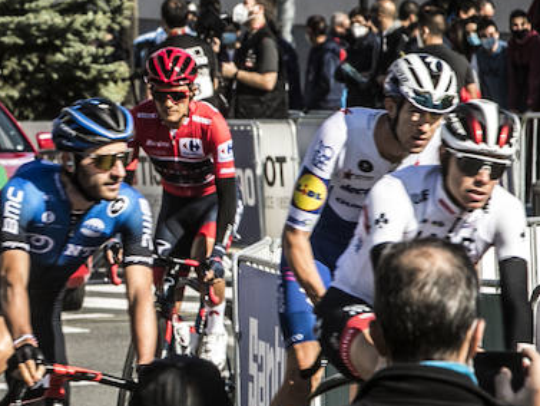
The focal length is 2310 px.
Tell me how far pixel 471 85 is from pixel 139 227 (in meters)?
7.54

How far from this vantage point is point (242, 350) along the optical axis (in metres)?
10.7

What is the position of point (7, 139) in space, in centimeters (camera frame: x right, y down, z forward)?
(-228, -55, 2006)

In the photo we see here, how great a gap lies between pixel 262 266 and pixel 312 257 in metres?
1.32

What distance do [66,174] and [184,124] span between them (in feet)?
11.5

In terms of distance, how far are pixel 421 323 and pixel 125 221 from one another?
4576 millimetres

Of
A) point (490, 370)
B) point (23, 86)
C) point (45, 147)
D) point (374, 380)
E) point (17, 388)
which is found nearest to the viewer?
point (374, 380)

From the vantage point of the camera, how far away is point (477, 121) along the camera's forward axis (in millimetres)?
7958

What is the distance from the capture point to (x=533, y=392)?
557 cm

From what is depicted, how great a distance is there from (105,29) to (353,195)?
78.4ft

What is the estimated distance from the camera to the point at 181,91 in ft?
37.6

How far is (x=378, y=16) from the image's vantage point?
79.5 feet

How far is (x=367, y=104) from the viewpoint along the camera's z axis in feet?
72.1

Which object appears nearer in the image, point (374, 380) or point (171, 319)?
point (374, 380)

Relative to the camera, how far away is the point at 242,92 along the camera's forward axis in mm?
25147

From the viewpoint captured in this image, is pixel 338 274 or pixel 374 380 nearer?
pixel 374 380

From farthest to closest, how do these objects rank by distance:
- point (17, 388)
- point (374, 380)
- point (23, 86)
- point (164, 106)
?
point (23, 86) > point (164, 106) > point (17, 388) > point (374, 380)

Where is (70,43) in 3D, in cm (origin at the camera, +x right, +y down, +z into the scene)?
(-275, -221, 3201)

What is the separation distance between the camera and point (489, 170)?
26.1 ft

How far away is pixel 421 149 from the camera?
9.27 m

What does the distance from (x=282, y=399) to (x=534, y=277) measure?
11.3 ft

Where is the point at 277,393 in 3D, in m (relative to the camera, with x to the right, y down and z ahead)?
(0.03, 0.79, 9.61)

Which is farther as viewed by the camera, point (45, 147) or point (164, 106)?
point (45, 147)
